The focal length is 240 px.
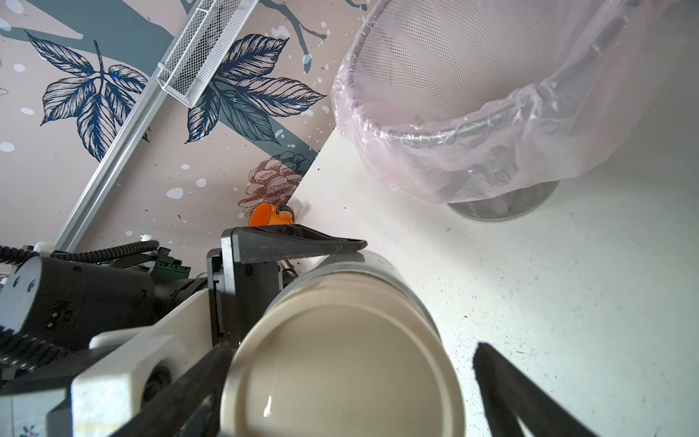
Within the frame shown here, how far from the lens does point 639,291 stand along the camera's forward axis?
28.6cm

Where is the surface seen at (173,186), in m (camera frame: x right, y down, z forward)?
(-0.430, -0.067, 0.592)

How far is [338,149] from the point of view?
0.668 metres

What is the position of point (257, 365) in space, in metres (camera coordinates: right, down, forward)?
(-0.031, 0.047, 0.083)

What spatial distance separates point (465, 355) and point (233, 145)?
653 millimetres

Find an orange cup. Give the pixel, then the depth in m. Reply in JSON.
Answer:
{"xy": [267, 215], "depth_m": 0.635}

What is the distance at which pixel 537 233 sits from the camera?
359mm

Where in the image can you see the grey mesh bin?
(435,133)

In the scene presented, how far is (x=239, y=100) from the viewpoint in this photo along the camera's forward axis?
59.4 centimetres

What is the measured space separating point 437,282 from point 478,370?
345 millimetres

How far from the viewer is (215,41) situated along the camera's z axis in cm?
48.0

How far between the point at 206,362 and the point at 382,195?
0.479 metres

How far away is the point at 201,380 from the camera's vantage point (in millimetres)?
78

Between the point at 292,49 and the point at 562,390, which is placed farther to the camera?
the point at 292,49

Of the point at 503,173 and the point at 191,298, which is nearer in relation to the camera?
the point at 191,298

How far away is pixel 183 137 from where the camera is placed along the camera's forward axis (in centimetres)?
56.1

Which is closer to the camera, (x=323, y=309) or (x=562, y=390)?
(x=323, y=309)

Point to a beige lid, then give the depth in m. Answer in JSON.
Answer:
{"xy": [339, 378], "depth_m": 0.084}

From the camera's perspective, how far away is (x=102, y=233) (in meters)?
0.554

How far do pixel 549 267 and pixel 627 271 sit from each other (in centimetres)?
7.5
